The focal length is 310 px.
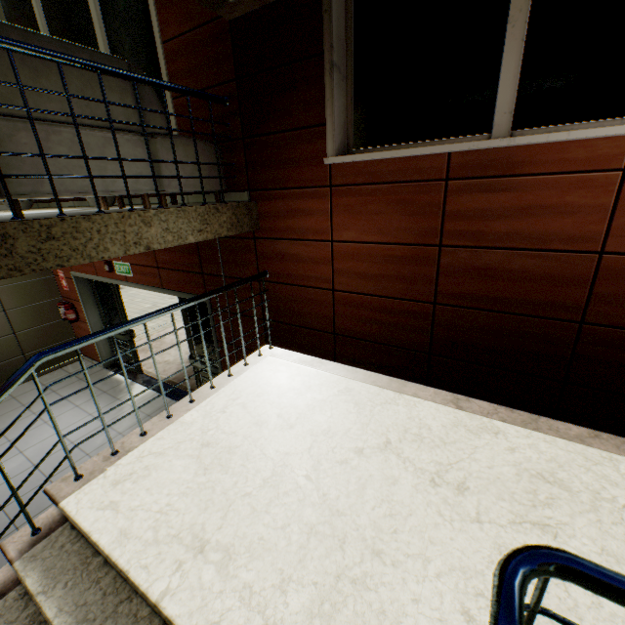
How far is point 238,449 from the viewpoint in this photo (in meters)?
2.41

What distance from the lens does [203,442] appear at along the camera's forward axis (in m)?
2.49

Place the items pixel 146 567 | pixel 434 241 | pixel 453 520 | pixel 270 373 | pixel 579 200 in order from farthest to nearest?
1. pixel 270 373
2. pixel 434 241
3. pixel 579 200
4. pixel 453 520
5. pixel 146 567

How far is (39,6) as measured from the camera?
4.39 metres

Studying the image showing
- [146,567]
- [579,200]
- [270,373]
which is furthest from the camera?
[270,373]

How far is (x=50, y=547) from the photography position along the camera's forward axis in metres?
1.96

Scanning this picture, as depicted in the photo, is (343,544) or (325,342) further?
(325,342)

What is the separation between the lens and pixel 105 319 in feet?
22.7

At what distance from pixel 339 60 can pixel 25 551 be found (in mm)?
4122

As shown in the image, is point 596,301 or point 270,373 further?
point 270,373

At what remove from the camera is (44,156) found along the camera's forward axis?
2023 mm

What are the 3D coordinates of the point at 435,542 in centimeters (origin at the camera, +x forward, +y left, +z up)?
(172, -67, -126)

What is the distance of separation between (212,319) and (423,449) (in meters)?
3.22

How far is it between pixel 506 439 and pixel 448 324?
3.20ft

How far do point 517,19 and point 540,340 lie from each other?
7.11ft

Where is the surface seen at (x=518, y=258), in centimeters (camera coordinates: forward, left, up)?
(230, -152, 40)

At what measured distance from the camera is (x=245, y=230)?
3.29 metres

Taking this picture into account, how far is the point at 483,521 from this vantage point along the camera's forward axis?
5.93ft

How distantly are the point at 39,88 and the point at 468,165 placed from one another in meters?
2.94

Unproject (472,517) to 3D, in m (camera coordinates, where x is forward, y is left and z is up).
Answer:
(1.84, -0.94, -1.20)

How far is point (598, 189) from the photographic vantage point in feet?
6.44

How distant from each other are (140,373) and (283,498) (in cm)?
609
